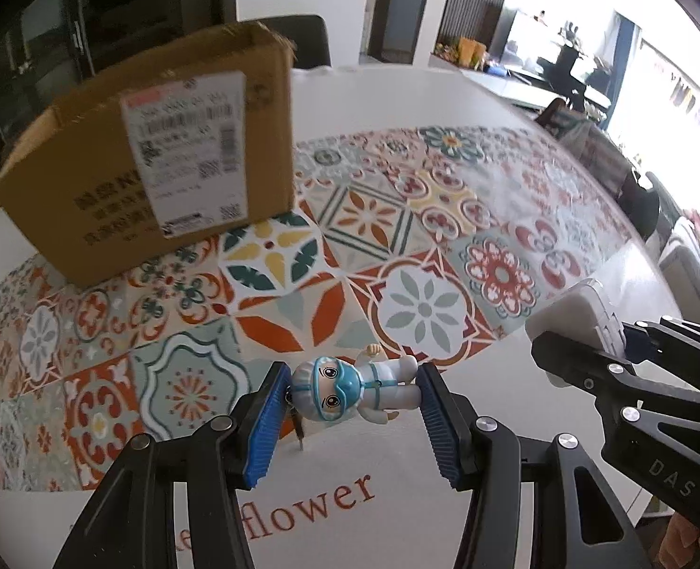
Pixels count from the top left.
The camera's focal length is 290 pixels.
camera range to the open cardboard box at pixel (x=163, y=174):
6 inches
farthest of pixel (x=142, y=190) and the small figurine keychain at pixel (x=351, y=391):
pixel (x=142, y=190)
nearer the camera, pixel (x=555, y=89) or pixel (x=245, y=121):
pixel (x=245, y=121)
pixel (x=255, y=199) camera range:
9 inches
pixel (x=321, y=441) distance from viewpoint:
6 inches
